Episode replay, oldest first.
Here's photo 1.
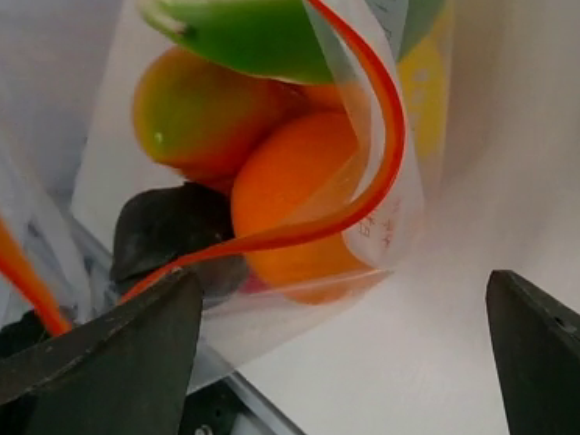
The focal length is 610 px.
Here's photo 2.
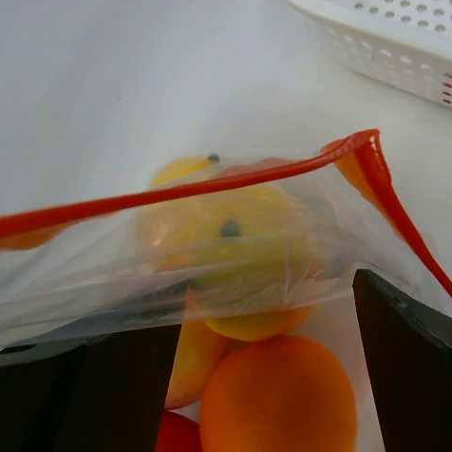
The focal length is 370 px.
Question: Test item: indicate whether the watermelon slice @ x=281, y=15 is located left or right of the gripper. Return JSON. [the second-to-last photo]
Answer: {"result": "left"}

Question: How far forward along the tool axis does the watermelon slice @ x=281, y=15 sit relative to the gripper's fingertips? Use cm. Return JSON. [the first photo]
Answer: {"result_cm": 7.7}

